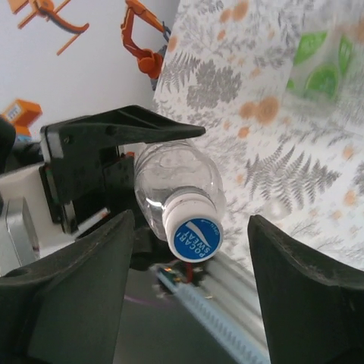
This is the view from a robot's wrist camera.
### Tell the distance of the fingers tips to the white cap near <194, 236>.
approximately 1.0 cm

